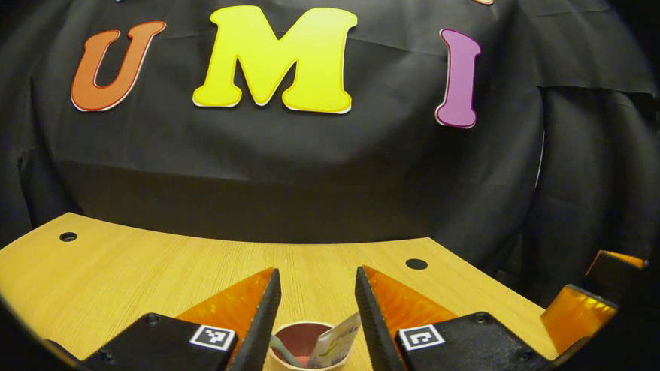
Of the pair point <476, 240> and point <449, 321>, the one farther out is point <476, 240>.
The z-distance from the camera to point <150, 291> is 11 inches.
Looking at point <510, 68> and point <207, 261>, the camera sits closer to point <207, 261>.
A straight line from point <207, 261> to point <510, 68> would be 40 inches long.
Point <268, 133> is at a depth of 18 inches.
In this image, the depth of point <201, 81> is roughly 16 inches.
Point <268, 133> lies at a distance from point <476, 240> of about 28 inches.
